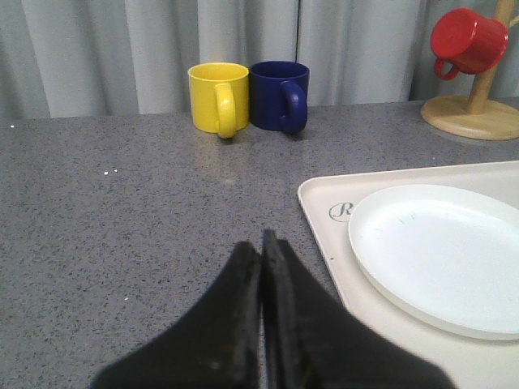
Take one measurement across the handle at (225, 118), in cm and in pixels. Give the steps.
Actual size: about 7.3 cm
Opposite edges: (225, 83), (226, 138)
Apparent size = sqrt((226 - 225)^2 + (138 - 83)^2) = 55 px
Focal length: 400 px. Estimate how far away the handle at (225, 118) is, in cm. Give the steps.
Depth = focal length * actual size / apparent size = 400 * 7.3 / 55 = 53.1 cm
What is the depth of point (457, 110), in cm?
62.7
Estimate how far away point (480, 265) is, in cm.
35.1
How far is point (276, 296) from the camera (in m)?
0.093
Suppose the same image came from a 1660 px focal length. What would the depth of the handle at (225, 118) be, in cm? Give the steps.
Depth = focal length * actual size / apparent size = 1660 * 7.3 / 55 = 220.3 cm
